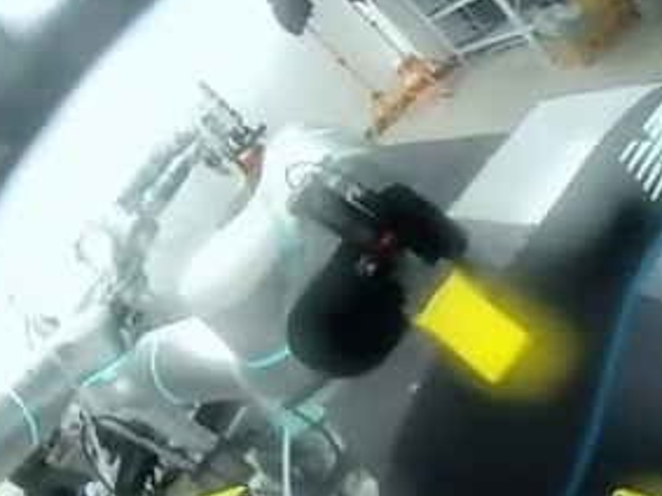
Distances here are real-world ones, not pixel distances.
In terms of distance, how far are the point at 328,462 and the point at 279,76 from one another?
378.6 centimetres

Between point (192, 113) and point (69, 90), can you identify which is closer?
point (192, 113)

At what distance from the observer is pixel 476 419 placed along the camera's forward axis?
154 millimetres

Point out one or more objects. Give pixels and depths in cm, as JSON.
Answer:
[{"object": "insole", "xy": [525, 410], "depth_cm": 13.9}]

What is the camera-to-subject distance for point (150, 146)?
1.560 m

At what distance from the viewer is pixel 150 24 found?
14.036 ft

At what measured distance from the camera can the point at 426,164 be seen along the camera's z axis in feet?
4.139

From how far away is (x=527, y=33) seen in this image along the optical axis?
3.759 metres

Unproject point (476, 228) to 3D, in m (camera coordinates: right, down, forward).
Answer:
(0.203, -0.030, 0.679)

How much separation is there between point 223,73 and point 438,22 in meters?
2.274

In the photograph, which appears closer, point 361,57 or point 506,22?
point 506,22

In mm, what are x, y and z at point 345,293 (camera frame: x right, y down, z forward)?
(7, 23, 255)

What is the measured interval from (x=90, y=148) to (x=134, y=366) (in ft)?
14.234

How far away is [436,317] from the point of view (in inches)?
6.98

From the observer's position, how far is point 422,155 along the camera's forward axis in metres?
1.350

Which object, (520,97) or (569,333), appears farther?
(520,97)

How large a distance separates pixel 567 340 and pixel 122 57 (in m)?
5.010

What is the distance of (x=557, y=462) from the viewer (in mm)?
118
